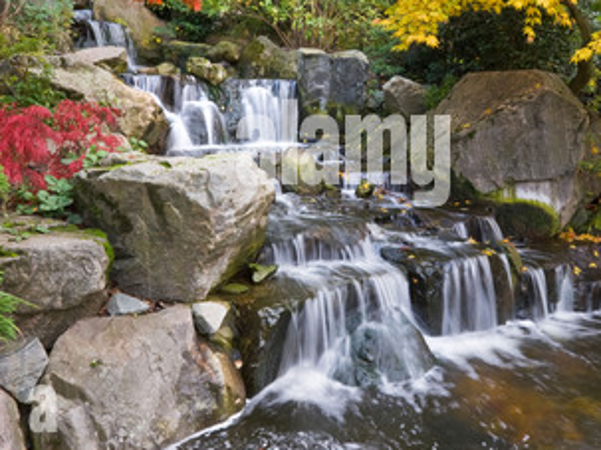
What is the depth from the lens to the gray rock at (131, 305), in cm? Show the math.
Edge pixels: (105, 306), (149, 304)
Physical size parallel to the image plane: about 36.9 cm
Apparent size = sqrt((149 - 105)^2 + (306 - 304)^2) = 44 px
Focal length: about 470 px
Distance from the camera = focal length * physical size / apparent size = 470 * 36.9 / 44 = 394.2 cm
